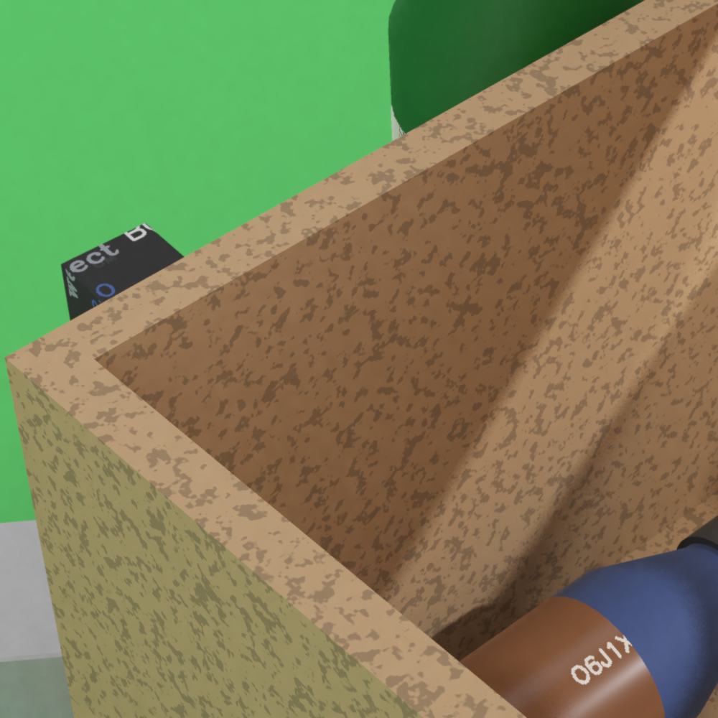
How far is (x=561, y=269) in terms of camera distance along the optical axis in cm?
55.3

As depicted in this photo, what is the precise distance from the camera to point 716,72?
1.820 feet

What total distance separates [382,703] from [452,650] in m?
0.207

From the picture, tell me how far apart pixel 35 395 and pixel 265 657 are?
71mm

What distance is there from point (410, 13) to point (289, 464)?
11.8cm

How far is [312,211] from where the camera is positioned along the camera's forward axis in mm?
491

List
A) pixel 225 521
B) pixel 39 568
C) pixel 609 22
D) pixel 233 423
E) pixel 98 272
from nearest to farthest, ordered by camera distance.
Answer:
1. pixel 225 521
2. pixel 233 423
3. pixel 609 22
4. pixel 39 568
5. pixel 98 272

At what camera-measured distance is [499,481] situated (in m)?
0.581

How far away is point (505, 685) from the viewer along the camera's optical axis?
0.553 m

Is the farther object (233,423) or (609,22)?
(609,22)

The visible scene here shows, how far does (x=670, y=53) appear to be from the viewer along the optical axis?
1.767ft

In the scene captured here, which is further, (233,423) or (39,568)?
(39,568)

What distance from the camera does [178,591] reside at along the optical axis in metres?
0.449

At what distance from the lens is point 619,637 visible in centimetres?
56.4

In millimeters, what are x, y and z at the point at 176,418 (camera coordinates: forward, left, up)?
(486, 37, -12)

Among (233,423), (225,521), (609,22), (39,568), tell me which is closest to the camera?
(225,521)

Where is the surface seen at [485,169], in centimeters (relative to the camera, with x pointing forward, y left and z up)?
(51.4, -2.7, 4.1)

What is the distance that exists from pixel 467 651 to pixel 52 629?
0.358 feet

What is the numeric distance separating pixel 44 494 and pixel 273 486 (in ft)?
0.196

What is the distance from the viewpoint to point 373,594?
0.411 meters

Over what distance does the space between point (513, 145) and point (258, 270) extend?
0.233ft

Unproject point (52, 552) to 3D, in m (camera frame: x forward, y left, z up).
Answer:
(0.493, 0.063, -0.040)

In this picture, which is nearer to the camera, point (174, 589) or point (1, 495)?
point (174, 589)
